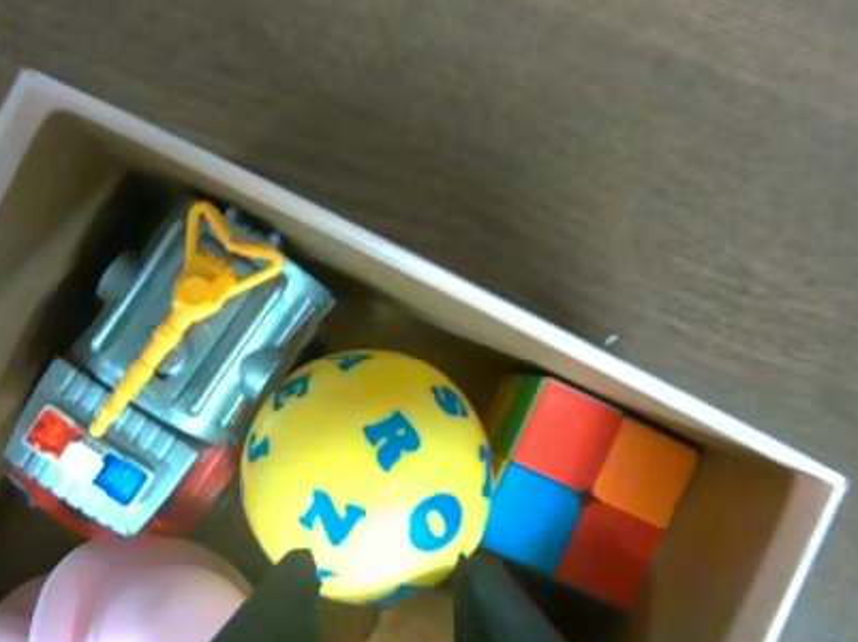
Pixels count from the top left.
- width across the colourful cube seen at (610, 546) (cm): 2.3
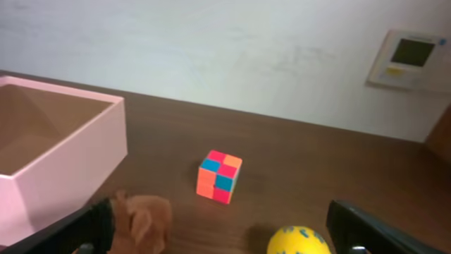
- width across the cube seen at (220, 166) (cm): 5.2
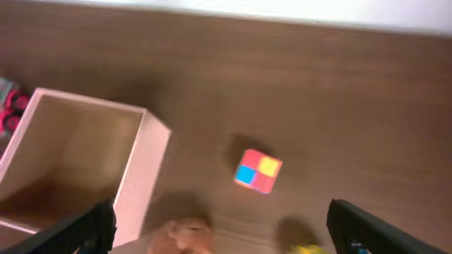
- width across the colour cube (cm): 5.4
